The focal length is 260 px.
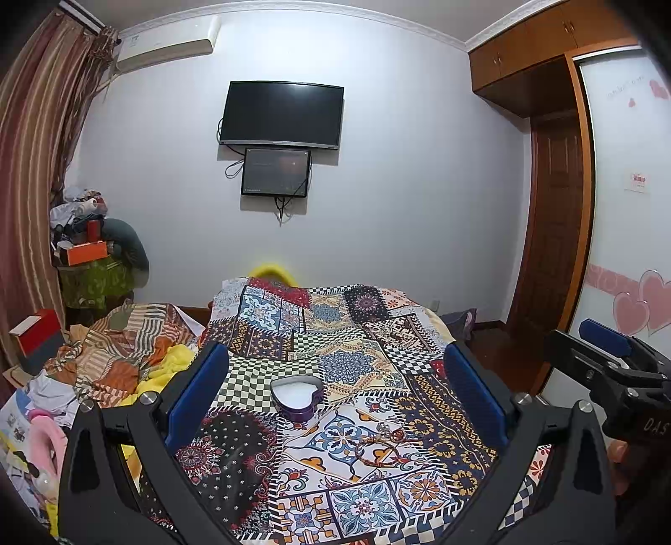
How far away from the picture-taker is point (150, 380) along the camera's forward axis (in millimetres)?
430

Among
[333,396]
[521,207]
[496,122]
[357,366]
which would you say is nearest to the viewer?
[333,396]

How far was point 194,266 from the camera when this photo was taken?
1.515m

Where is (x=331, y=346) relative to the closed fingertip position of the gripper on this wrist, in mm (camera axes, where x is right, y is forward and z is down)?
(-12, 510, 161)

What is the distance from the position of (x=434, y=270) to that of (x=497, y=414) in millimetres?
1879

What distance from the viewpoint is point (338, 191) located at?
156.0 centimetres

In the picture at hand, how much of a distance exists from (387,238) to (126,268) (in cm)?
179.9

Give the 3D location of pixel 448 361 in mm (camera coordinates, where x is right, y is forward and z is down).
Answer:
(51, 105, 42)

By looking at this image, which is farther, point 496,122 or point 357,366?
point 496,122

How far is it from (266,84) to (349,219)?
1033 mm

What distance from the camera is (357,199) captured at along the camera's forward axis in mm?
1593

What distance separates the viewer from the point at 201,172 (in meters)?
1.377

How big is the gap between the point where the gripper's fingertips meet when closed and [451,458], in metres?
0.279

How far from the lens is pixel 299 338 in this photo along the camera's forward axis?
72.6 centimetres

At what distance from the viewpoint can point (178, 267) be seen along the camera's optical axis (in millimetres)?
1494

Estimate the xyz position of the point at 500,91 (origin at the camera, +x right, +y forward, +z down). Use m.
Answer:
(1.258, 1.314, -1.374)

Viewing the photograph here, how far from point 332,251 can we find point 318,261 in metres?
0.114

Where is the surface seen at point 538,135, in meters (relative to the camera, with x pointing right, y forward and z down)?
(1.765, 1.495, -1.175)

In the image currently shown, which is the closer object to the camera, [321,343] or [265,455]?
[265,455]

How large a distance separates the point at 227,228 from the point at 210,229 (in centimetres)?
11.4

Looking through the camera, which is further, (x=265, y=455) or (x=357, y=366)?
(x=357, y=366)

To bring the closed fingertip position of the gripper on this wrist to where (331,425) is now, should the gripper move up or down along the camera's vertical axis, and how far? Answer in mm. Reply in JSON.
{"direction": "down", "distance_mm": 205}

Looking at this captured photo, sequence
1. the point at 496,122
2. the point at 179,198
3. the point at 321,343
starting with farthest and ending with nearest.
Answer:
the point at 496,122
the point at 179,198
the point at 321,343

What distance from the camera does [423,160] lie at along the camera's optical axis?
1.590 metres

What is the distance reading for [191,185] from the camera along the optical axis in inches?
54.44

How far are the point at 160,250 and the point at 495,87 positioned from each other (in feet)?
8.829

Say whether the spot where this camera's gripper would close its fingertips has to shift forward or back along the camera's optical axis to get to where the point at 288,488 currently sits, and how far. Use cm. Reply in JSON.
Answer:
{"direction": "forward", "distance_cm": 8.4}
